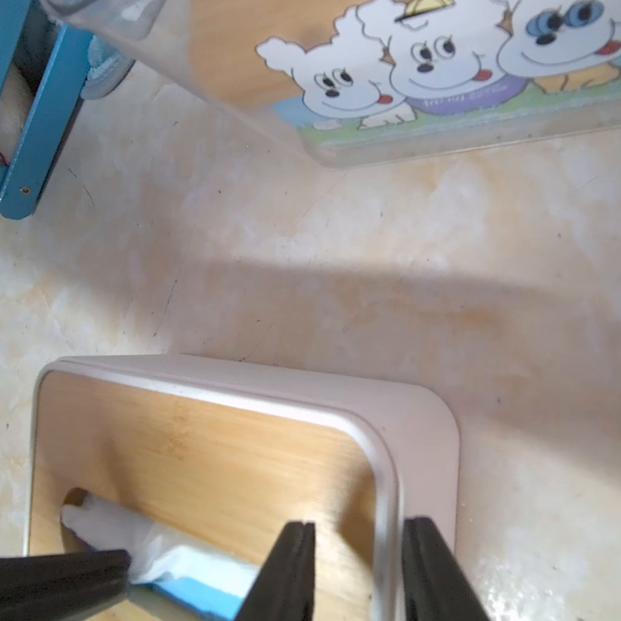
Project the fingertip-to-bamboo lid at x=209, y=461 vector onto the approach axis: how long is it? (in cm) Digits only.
3.0
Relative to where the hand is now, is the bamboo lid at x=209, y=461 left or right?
left
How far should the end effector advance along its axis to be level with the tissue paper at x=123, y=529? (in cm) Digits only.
3.4
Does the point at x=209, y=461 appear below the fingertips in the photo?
no
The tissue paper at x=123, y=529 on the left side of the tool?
yes
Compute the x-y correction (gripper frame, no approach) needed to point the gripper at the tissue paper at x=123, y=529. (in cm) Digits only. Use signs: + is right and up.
[-8.3, -3.8]
